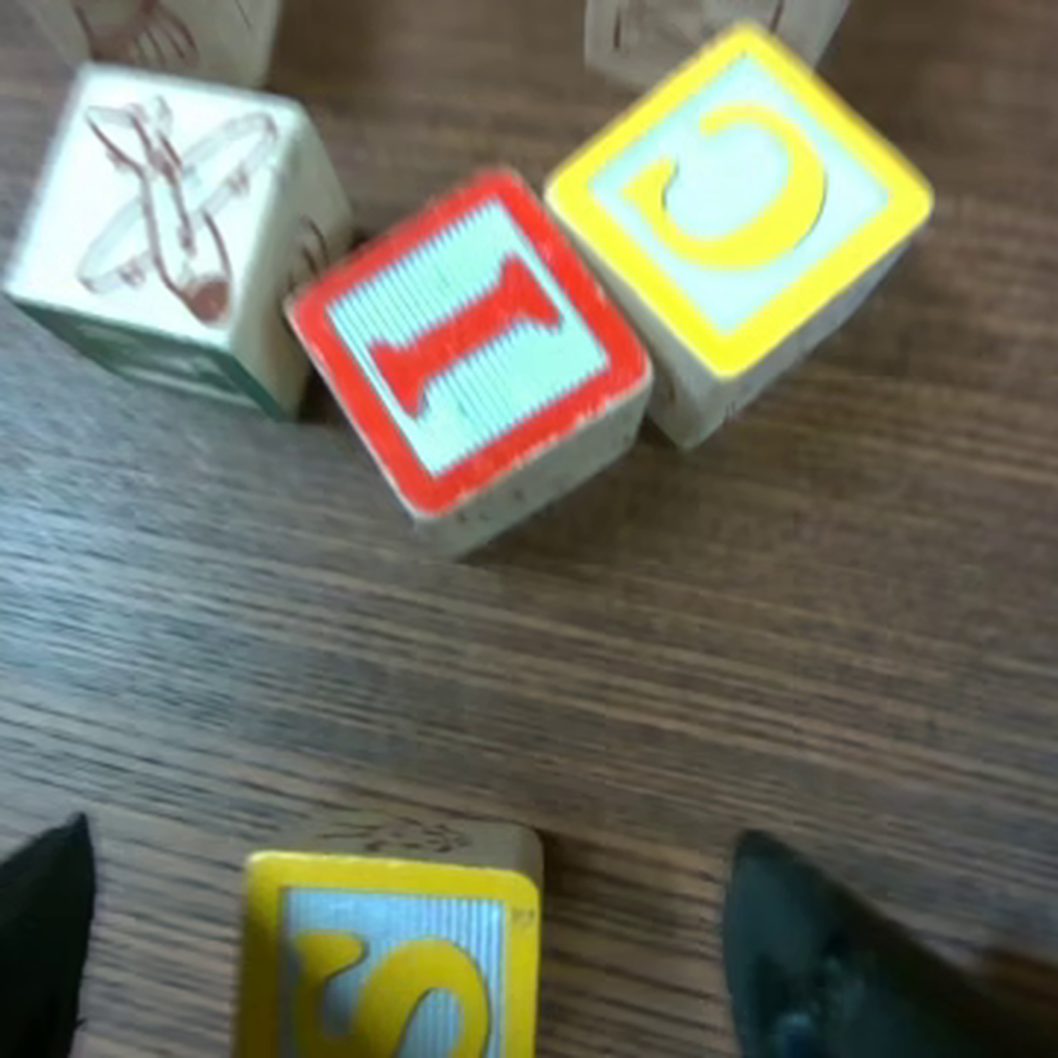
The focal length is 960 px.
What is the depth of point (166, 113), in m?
0.113
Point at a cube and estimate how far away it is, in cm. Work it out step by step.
Pixel: (742, 204)
Edge pixels: (627, 307), (858, 115)
Apparent size = √((858 - 627)² + (307 - 115)²) = 300 px
Physical size ≈ 3.2 cm
Depth = focal length × physical size / apparent size = 960 × 3.2 / 300 = 10.2 cm
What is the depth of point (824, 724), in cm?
12.0
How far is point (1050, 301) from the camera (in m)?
0.125
